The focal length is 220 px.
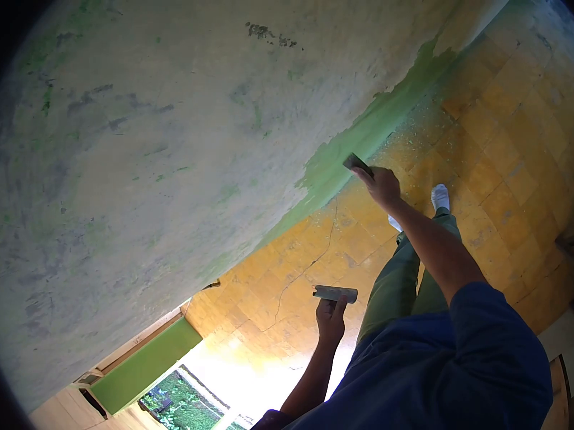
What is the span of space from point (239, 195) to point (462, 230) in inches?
45.94

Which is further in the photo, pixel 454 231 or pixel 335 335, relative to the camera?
pixel 454 231

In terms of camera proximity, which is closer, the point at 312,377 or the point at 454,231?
the point at 312,377

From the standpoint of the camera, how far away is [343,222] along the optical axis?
127.7cm

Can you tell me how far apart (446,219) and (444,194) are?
0.505 feet

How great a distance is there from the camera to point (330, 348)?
404 mm

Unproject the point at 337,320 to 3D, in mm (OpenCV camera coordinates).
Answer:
(103, 219, 409)

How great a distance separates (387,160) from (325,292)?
0.871m

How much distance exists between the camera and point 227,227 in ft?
1.270

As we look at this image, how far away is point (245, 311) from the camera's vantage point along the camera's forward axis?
2.054 meters

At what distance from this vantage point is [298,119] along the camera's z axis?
271mm

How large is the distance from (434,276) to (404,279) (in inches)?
17.35

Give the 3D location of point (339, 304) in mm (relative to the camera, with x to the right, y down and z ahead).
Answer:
(107, 184, 420)

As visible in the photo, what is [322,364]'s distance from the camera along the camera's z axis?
0.394 m

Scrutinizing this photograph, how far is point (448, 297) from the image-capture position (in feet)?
0.870

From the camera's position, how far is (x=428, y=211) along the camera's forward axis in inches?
38.86

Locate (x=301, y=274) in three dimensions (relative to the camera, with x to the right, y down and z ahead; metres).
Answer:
(0.104, 0.428, 1.553)

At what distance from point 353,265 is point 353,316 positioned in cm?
44.1

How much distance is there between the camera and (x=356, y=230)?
1.243m

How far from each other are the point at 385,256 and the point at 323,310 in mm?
912
